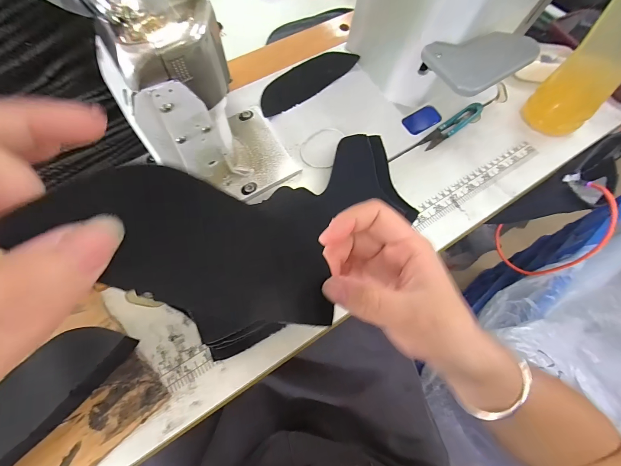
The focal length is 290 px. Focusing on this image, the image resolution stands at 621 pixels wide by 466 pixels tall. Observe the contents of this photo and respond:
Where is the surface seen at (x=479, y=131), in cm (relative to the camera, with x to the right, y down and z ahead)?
(21.6, -13.1, 37.8)

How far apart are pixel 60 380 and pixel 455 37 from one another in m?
0.449

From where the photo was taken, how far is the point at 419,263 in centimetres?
17.6

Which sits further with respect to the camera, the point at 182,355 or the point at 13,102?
the point at 182,355

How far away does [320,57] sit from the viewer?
0.389m

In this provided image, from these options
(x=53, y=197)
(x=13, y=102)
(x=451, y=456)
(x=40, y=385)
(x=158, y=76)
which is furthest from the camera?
(x=451, y=456)

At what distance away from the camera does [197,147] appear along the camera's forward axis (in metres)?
0.238

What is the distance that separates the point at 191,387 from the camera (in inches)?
10.08

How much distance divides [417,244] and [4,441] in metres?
0.305

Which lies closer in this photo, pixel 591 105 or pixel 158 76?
pixel 158 76

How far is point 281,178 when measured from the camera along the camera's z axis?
0.331 metres

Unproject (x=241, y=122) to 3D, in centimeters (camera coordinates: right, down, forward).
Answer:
(-8.1, -12.9, 34.5)

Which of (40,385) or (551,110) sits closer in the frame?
(40,385)

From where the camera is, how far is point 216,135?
24.2 cm

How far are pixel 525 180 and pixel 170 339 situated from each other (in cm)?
42.2

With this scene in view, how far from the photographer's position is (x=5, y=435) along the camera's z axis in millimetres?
201

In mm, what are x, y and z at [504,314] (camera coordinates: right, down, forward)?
(299, 125, 454)

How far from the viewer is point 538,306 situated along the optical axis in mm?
445

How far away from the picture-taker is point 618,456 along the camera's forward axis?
23.0 cm

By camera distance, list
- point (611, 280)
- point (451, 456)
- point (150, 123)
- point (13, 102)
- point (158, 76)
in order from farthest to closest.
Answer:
point (611, 280)
point (451, 456)
point (150, 123)
point (158, 76)
point (13, 102)

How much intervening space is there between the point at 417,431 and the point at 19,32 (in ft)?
1.629

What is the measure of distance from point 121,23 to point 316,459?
45.1 cm

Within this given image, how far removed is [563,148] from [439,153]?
0.162m
